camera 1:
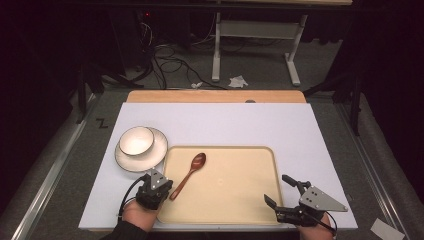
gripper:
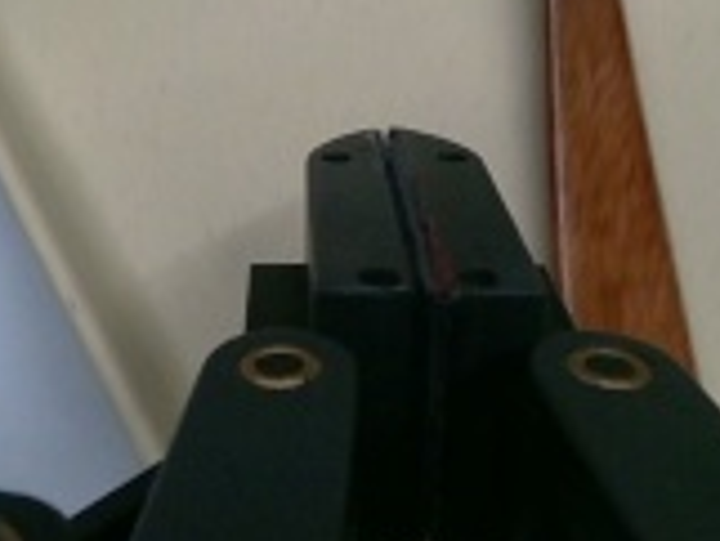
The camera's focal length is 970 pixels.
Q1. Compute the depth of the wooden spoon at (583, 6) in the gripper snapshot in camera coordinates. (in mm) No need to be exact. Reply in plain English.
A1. 184 mm.

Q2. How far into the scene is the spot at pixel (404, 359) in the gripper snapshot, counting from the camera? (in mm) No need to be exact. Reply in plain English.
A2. Close to 85 mm.

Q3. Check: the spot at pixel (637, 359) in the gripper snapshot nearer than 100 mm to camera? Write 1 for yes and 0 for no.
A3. 1

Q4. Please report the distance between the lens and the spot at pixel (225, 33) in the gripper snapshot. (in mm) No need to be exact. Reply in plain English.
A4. Its depth is about 190 mm.

